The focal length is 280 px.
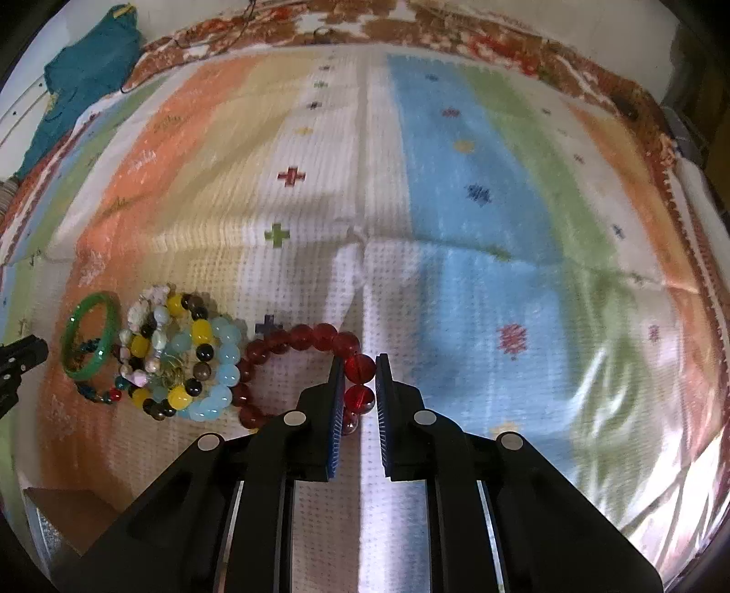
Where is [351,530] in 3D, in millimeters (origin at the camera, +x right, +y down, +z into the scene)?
(-6, 113, 102)

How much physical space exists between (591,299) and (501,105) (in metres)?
0.276

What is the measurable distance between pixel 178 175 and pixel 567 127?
1.665ft

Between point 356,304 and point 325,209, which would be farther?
point 325,209

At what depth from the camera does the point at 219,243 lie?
16.3 cm

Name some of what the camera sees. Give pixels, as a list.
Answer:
- green bangle (89, 338)
- box (69, 516)
- pale blue bead bracelet (224, 365)
- red bead bracelet (294, 343)

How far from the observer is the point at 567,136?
0.882 ft

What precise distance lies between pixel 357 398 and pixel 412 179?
157 mm

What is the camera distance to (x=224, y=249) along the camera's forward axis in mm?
162

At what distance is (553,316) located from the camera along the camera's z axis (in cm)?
15.5

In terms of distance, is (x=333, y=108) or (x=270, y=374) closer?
(x=270, y=374)

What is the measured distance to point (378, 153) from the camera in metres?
0.201

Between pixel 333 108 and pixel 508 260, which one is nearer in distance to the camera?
pixel 508 260

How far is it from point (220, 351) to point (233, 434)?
0.148ft

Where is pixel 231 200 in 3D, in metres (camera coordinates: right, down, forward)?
(-0.095, -0.070, 0.175)

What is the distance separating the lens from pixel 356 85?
0.831ft

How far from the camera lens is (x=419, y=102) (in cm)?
24.5

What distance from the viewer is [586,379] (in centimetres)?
14.1
